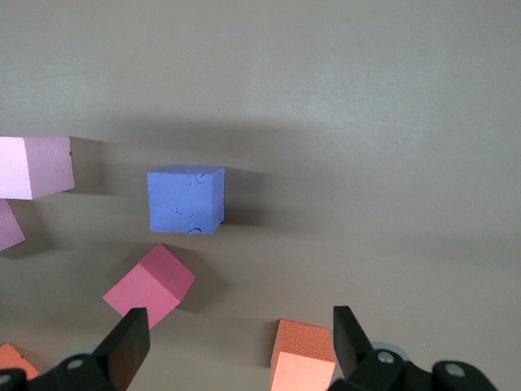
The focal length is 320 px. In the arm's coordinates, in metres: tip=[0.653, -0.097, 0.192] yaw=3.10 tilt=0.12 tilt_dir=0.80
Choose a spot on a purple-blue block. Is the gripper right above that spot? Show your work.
Purple-blue block: at (185, 193)
Where the gripper would land: (265, 213)
Offset right in the image ≈ -0.071 m
Offset up in the image ≈ 0.035 m
Image right, in the arm's axes = (cos(yaw), sin(yaw)) = (cos(3.10), sin(3.10)) = (-0.999, 0.042)
Image up, in the arm's axes = (-sin(yaw), cos(yaw)) = (-0.042, -0.999)
Move = offset right × image right + offset up × image up = -0.071 × (-0.999, 0.042) + 0.035 × (-0.042, -0.999) = (0.069, -0.038) m
Goal = tip + move = (0.653, -0.097) + (0.069, -0.038) = (0.722, -0.135) m
Length of the move = √(0.069² + (-0.038)²) = 0.079 m
Lined up (within 0.02 m)? 0.079 ≥ 0.02, so no
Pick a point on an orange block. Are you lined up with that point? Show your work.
Orange block: at (303, 358)
Where the gripper would land: (265, 213)
Offset right in the image ≈ 0.042 m
Offset up in the image ≈ -0.140 m
Image right, in the arm's axes = (cos(yaw), sin(yaw)) = (cos(3.10), sin(3.10)) = (-0.999, 0.042)
Image up, in the arm's axes = (-sin(yaw), cos(yaw)) = (-0.042, -0.999)
Move = offset right × image right + offset up × image up = 0.042 × (-0.999, 0.042) + (-0.140) × (-0.042, -0.999) = (-0.036, 0.142) m
Goal = tip + move = (0.653, -0.097) + (-0.036, 0.142) = (0.617, 0.045) m
Length of the move = √((-0.036)² + 0.142²) = 0.146 m
Lined up (within 0.02 m)? 0.146 ≥ 0.02, so no
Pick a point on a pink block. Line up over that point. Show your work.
Pink block: at (158, 283)
Where the gripper would land: (265, 213)
Offset right in the image ≈ -0.106 m
Offset up in the image ≈ -0.057 m
Image right, in the arm's axes = (cos(yaw), sin(yaw)) = (cos(3.10), sin(3.10)) = (-0.999, 0.042)
Image up, in the arm's axes = (-sin(yaw), cos(yaw)) = (-0.042, -0.999)
Move = offset right × image right + offset up × image up = -0.106 × (-0.999, 0.042) + (-0.057) × (-0.042, -0.999) = (0.108, 0.052) m
Goal = tip + move = (0.653, -0.097) + (0.108, 0.052) = (0.761, -0.045) m
Length of the move = √(0.108² + 0.052²) = 0.120 m
Lined up before the move (within 0.02 m)? 0.120 ≥ 0.02, so no
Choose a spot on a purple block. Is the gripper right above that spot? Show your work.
Purple block: at (11, 235)
Where the gripper would land: (265, 213)
Offset right in the image ≈ -0.295 m
Offset up in the image ≈ -0.023 m
Image right, in the arm's axes = (cos(yaw), sin(yaw)) = (cos(3.10), sin(3.10)) = (-0.999, 0.042)
Image up, in the arm's axes = (-sin(yaw), cos(yaw)) = (-0.042, -0.999)
Move = offset right × image right + offset up × image up = -0.295 × (-0.999, 0.042) + (-0.023) × (-0.042, -0.999) = (0.296, 0.011) m
Goal = tip + move = (0.653, -0.097) + (0.296, 0.011) = (0.949, -0.086) m
Length of the move = √(0.296² + 0.011²) = 0.296 m
Lined up (within 0.02 m)? 0.296 ≥ 0.02, so no
